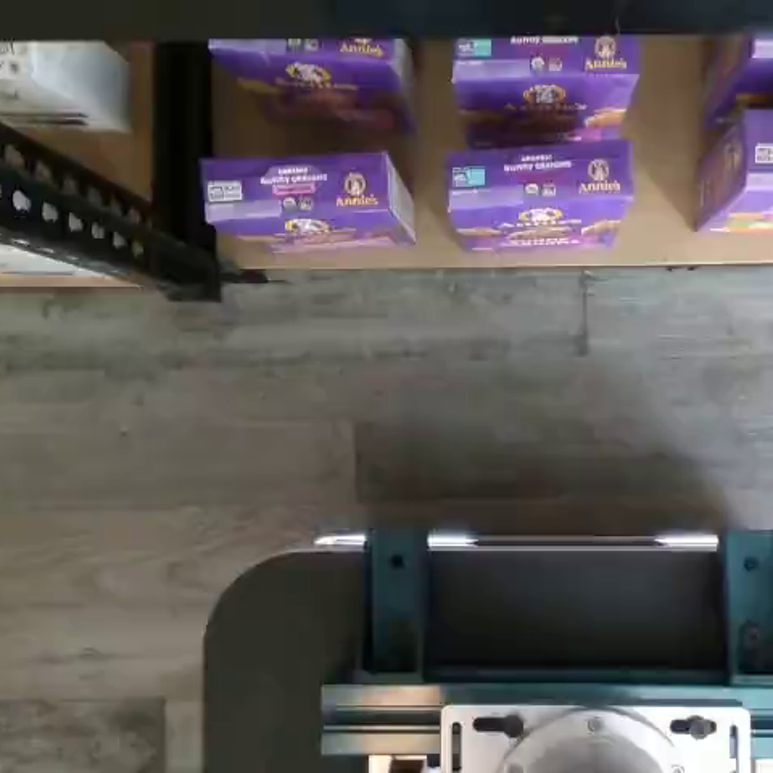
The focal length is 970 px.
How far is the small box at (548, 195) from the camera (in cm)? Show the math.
Physical size ≈ 13.8 cm
Edges: (447, 202), (632, 191)
Size in the image = √((632 − 447)² + (202 − 191)²) = 185 px
Depth = focal length × physical size / size in the image = 970 × 13.8 / 185 = 72.4 cm
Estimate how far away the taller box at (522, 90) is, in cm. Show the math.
Physical size ≈ 13.6 cm
Edges: (456, 94), (635, 85)
Size in the image = √((635 − 456)² + (94 − 85)²) = 179 px
Depth = focal length × physical size / size in the image = 970 × 13.6 / 179 = 73.7 cm
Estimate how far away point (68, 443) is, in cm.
101.8
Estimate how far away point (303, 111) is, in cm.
86.7
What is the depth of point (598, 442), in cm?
100.0
